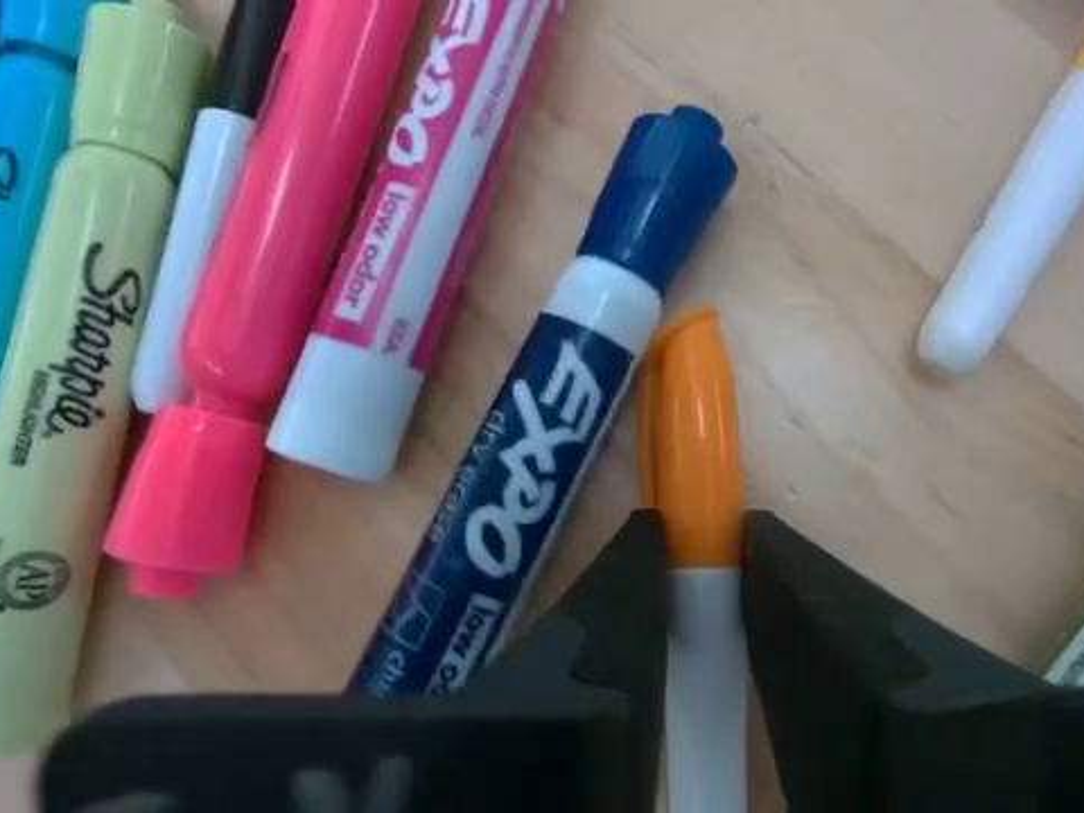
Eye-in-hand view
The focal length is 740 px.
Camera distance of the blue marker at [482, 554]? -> The blue marker at [482, 554] sits 100mm from the camera.
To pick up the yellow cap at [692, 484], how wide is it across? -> The estimated width of the yellow cap at [692, 484] is 15mm.
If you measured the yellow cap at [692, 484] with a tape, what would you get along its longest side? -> Measured end to end, the yellow cap at [692, 484] is approximately 37mm.
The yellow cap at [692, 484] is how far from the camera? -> The distance between the lens and the yellow cap at [692, 484] is 104mm.
